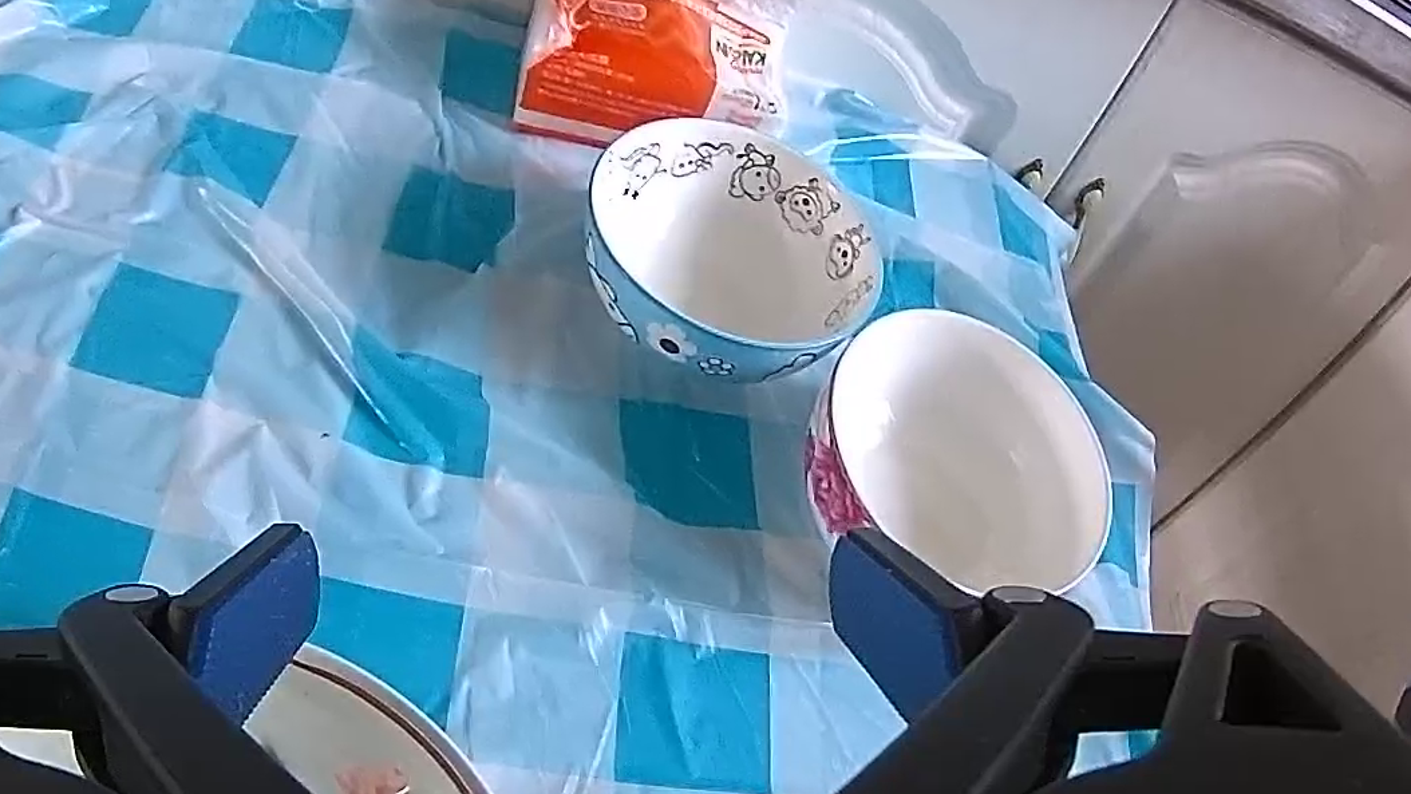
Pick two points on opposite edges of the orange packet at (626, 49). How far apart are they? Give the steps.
True span: about 11.3 cm
Endpoints: (529, 33), (774, 74)
Apparent span = sqrt((774 - 529)^2 + (74 - 33)^2) = 248 px
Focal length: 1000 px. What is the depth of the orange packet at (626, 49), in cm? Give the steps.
Depth = focal length * true span / apparent span = 1000 * 11.3 / 248 = 45.6 cm
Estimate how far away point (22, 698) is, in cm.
8.3
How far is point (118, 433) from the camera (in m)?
0.308
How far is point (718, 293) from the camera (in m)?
0.408
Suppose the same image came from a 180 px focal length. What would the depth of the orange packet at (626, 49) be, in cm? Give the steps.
Depth = focal length * true span / apparent span = 180 * 11.3 / 248 = 8.2 cm
